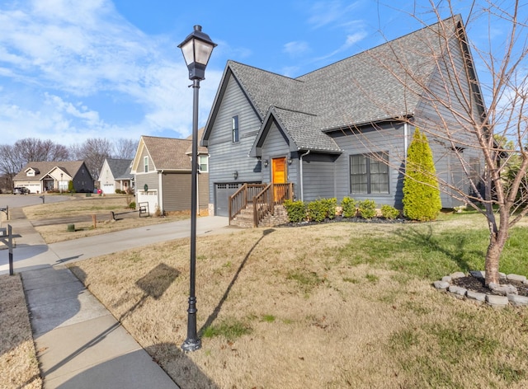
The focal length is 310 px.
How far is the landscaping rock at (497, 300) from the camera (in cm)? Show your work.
Opposite edges: (486, 299), (509, 301)
Real size ≈ 31.1 cm
Size in pixels = √((509 - 486)² + (301 - 299)²) = 23 px
Depth = focal length · real size / size in pixels = 310 · 31.1 / 23 = 419.2 cm
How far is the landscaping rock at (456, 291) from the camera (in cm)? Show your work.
Opposite edges: (448, 287), (465, 293)
Real size ≈ 28.5 cm
Size in pixels = √((465 - 448)² + (293 - 287)²) = 18 px
Depth = focal length · real size / size in pixels = 310 · 28.5 / 18 = 490.8 cm
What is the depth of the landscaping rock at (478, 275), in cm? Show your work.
Opposite edges: (469, 274), (485, 275)
Real size ≈ 26.6 cm
Size in pixels = √((485 - 469)² + (275 - 274)²) = 16 px
Depth = focal length · real size / size in pixels = 310 · 26.6 / 16 = 515.4 cm
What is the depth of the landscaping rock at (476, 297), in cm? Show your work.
Opposite edges: (466, 293), (485, 298)
Real size ≈ 28.8 cm
Size in pixels = √((485 - 466)² + (298 - 293)²) = 20 px
Depth = focal length · real size / size in pixels = 310 · 28.8 / 20 = 446.4 cm
